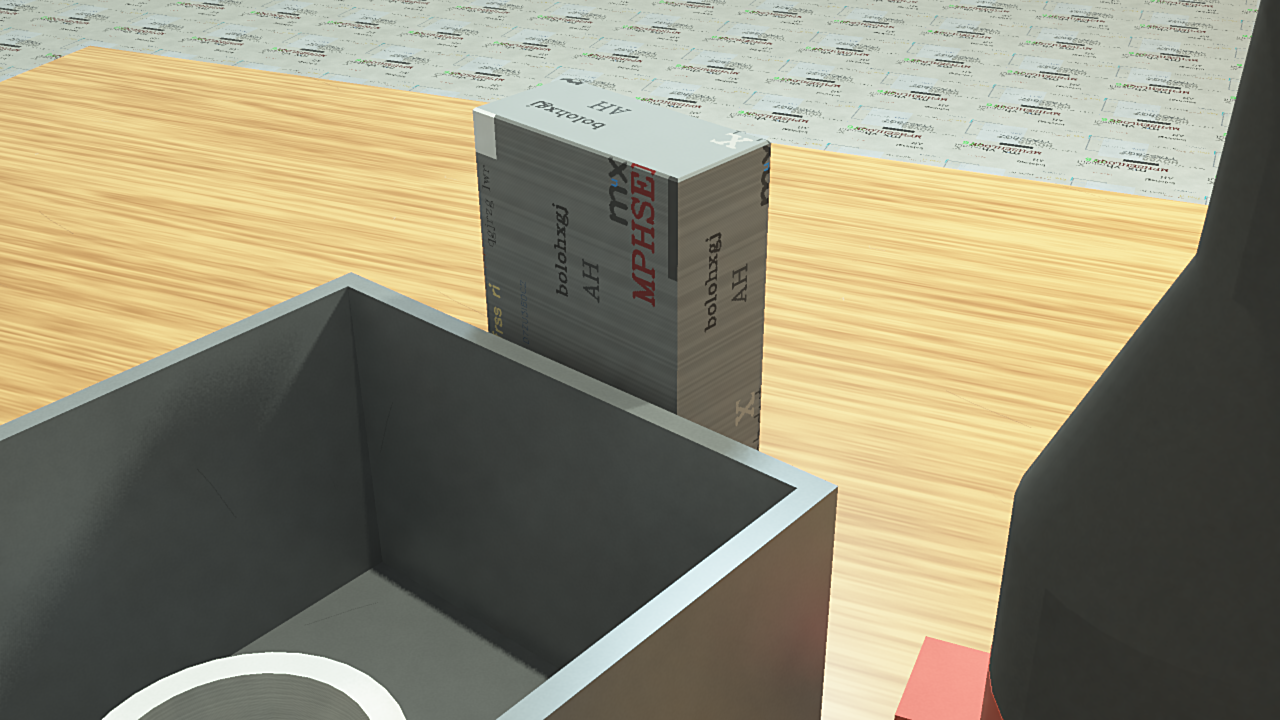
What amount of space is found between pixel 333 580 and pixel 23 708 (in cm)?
11.8

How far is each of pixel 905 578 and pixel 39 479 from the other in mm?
302

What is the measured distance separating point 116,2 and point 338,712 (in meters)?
4.257

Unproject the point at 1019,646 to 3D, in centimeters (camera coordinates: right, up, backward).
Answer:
(6.6, -5.0, -24.7)

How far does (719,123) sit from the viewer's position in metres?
3.299

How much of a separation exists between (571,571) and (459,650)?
0.209ft

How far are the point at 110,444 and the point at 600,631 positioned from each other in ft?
0.534

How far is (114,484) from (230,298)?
1.031ft

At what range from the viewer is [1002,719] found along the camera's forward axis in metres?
0.258

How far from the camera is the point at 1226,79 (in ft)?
11.600

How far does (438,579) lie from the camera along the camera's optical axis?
0.514 meters

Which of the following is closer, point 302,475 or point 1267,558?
point 1267,558

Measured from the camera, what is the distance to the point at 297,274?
757 millimetres

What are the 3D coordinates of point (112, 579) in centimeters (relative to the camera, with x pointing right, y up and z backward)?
(-16.5, -6.9, -44.2)

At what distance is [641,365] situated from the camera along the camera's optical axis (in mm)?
421

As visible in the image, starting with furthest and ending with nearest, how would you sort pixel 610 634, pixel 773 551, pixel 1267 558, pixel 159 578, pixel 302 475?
pixel 302 475 → pixel 159 578 → pixel 773 551 → pixel 610 634 → pixel 1267 558

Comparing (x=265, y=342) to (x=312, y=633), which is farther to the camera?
(x=312, y=633)

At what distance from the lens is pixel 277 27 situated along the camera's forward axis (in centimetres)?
399.4

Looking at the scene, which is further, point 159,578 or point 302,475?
point 302,475

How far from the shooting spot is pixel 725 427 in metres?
0.439

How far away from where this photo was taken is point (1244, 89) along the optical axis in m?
0.206

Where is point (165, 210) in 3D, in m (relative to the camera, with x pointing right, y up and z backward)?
(-0.279, 0.088, -0.832)

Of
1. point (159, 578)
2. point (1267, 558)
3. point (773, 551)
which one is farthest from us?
point (159, 578)
